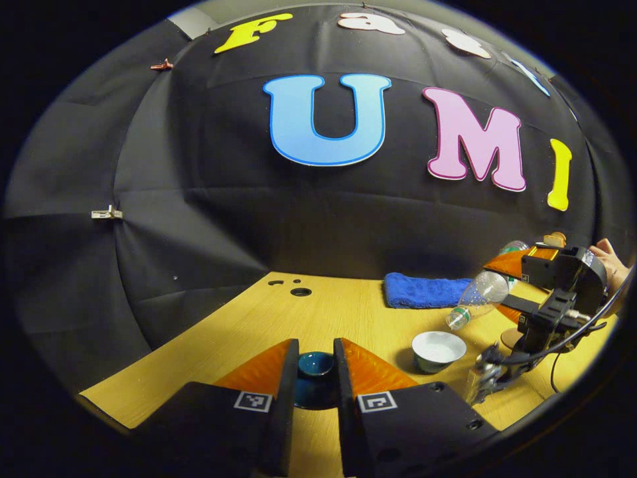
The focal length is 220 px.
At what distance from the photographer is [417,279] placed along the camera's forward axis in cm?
56.4

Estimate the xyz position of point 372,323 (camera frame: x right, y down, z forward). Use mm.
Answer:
(110, 192, 381)

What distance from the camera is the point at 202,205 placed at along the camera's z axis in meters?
0.566

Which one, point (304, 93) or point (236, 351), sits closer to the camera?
point (236, 351)

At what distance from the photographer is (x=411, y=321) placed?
1.232 feet

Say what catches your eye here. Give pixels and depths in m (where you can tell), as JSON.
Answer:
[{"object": "wooden table", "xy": [258, 325], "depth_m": 0.350}, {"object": "dark teal teacup lid", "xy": [314, 372], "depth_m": 0.107}, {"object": "folded blue towel", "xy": [424, 290], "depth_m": 0.500}, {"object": "clear water bottle", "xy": [479, 297]}]

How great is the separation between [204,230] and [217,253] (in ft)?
0.313

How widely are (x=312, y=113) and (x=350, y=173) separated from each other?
0.202m

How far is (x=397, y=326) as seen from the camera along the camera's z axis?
0.360 metres

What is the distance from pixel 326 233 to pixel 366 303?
23.7 cm

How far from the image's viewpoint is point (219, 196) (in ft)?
1.819

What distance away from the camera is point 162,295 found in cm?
49.9

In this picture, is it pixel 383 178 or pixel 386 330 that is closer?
pixel 386 330

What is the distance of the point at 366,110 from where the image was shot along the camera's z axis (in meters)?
0.426

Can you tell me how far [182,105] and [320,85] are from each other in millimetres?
449

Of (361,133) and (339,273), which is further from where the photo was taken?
(339,273)

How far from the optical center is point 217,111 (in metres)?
0.455

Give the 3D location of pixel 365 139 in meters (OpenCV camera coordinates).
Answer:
(0.117, -0.274, 0.451)
